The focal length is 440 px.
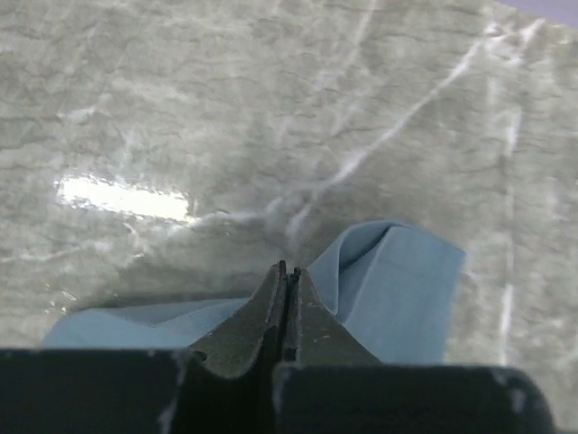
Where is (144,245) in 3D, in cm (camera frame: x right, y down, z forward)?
(-7.4, 1.5, 23.1)

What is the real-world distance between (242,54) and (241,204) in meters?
0.08

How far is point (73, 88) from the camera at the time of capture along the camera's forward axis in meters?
0.22

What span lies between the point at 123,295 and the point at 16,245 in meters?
0.06

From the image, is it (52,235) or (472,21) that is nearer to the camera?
(52,235)

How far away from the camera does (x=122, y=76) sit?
227mm

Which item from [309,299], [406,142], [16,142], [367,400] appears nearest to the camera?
[367,400]

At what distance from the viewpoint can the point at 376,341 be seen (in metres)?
0.24

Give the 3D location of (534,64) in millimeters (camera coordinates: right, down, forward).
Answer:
(151, -94, 264)

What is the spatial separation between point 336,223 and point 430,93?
0.311ft

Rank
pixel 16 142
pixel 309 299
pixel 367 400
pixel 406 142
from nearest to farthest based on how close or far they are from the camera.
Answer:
pixel 367 400 < pixel 309 299 < pixel 16 142 < pixel 406 142

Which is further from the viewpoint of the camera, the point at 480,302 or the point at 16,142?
the point at 480,302

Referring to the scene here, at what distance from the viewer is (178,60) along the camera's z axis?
0.759 ft

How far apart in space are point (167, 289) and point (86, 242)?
4.6cm

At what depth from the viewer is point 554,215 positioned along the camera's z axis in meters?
0.27

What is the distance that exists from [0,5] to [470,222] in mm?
272

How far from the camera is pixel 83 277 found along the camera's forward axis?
22.6 cm

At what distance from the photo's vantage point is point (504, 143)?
0.859 feet

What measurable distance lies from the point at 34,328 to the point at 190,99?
13.9 cm

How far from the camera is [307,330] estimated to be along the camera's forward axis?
0.09 m

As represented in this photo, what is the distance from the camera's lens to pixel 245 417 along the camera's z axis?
0.05 m

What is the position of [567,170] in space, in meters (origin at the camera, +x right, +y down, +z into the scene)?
(0.176, -0.029, 0.269)

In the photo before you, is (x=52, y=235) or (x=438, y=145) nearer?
(x=52, y=235)
